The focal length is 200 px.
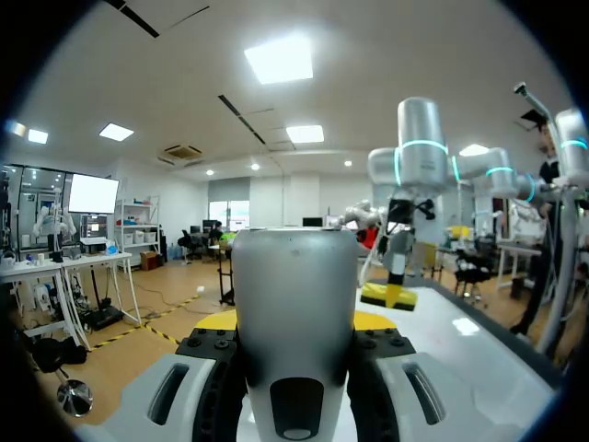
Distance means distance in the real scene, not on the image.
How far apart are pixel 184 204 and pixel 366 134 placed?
4.880 metres

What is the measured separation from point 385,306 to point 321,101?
2.622 meters

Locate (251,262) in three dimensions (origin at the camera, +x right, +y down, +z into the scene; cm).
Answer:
(-1.7, 1.3, 6.9)

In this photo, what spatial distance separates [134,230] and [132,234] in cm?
22.2

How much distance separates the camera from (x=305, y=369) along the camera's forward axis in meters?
0.067

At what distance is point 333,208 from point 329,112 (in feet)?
8.734

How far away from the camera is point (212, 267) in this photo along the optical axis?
4.080 meters

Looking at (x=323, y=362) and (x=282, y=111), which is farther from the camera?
(x=282, y=111)

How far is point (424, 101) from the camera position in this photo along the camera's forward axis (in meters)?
0.256

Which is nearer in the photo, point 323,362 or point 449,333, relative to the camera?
point 323,362

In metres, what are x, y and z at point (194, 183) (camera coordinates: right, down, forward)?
(-3.098, -1.308, 5.097)

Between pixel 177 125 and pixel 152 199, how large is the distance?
245.4 cm

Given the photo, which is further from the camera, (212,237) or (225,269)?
(212,237)

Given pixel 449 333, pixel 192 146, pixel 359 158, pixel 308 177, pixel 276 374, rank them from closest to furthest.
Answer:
pixel 276 374, pixel 449 333, pixel 192 146, pixel 359 158, pixel 308 177

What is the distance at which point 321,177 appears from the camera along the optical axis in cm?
488.3

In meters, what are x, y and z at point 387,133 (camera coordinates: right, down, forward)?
(1.578, -1.670, 2.929)

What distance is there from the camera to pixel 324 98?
2.121 metres

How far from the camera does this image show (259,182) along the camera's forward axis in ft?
16.815

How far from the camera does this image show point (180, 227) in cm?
469.7

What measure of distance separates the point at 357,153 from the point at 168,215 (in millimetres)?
4890

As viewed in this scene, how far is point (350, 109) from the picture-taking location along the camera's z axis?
7.625 ft

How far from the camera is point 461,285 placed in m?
2.149

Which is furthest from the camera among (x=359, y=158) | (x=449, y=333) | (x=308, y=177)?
(x=308, y=177)
